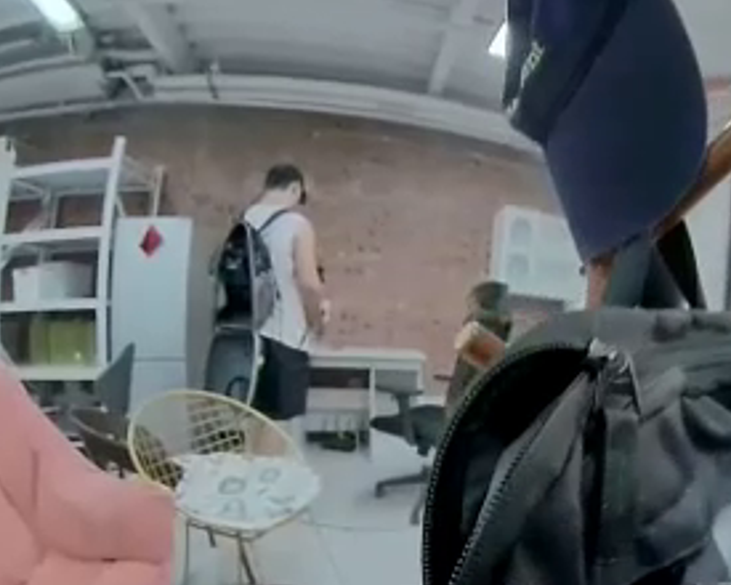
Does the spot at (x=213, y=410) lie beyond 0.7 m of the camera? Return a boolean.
True
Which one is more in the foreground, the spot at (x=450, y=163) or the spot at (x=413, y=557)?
The spot at (x=413, y=557)
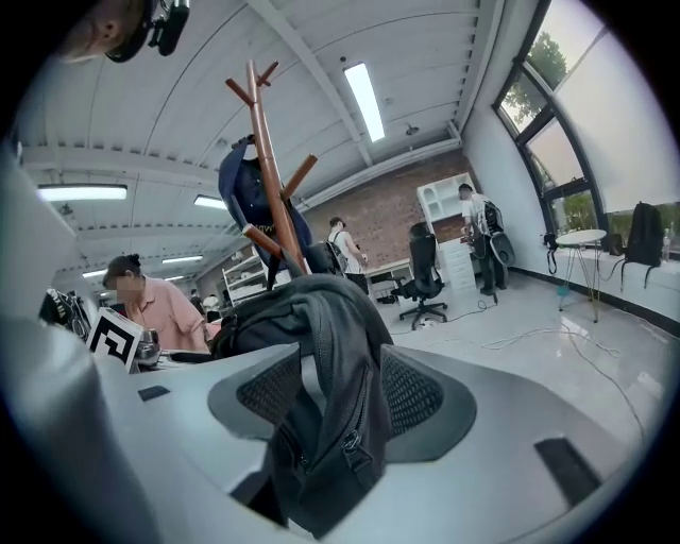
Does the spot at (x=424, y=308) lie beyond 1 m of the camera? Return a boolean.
True
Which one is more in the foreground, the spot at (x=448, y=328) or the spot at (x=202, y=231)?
The spot at (x=448, y=328)
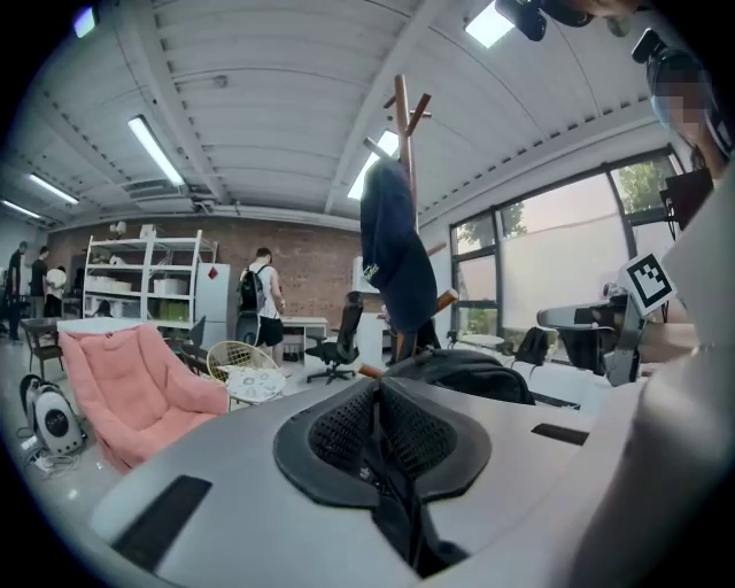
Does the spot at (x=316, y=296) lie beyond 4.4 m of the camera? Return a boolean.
False
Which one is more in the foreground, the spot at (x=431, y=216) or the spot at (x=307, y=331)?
The spot at (x=307, y=331)
